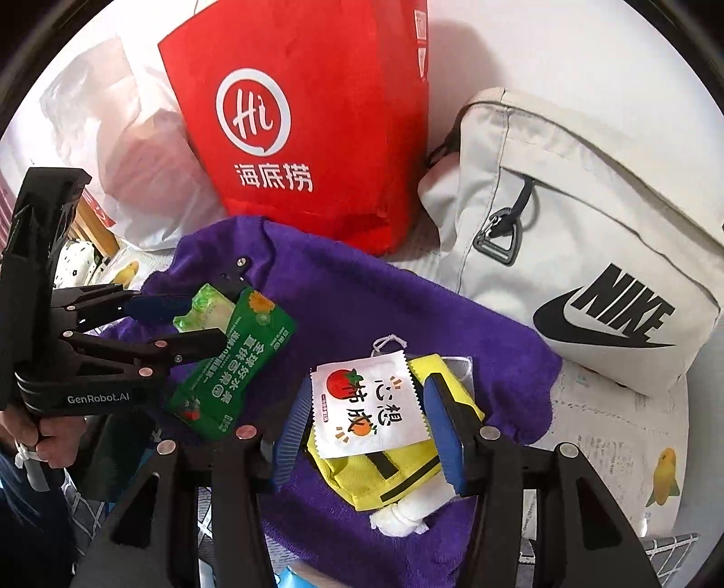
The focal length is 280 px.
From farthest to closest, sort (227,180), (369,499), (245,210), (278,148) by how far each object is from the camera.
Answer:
(245,210), (227,180), (278,148), (369,499)

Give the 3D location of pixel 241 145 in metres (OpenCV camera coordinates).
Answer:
(-0.115, -0.148, 0.204)

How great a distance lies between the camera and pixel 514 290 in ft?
0.589

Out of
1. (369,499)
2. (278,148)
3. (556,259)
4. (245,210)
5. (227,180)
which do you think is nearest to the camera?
(369,499)

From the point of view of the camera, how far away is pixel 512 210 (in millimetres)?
163

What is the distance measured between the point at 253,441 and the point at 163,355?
0.088 meters

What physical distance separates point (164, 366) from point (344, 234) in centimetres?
18.7

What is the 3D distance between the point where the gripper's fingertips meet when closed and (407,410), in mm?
40

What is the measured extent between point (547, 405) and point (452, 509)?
0.091 metres

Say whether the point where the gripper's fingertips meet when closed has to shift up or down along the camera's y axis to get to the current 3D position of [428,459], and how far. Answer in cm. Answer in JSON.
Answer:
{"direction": "down", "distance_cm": 5.7}

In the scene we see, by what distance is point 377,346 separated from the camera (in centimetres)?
21.8

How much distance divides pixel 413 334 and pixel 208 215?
0.301 metres

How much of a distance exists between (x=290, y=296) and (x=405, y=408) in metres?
0.152

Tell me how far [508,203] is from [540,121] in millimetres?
65

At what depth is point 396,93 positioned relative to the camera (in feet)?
0.491

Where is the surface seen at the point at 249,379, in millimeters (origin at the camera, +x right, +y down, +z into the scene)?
(-93, 56, 199)

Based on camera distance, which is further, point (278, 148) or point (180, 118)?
point (180, 118)

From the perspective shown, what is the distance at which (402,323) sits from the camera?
0.225 metres

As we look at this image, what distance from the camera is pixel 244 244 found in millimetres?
281

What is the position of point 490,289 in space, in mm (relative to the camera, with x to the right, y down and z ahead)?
(91, -14, 193)

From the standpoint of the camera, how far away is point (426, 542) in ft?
0.396

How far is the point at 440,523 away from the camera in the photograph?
0.418ft

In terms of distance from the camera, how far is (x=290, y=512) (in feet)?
0.479

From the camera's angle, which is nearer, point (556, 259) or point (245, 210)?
point (556, 259)

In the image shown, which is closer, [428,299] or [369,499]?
[369,499]

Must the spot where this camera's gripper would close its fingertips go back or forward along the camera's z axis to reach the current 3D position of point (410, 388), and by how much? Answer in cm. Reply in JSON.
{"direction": "forward", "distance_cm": 3.5}

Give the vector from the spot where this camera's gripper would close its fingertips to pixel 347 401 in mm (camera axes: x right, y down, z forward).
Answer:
(-13, 18, 27)
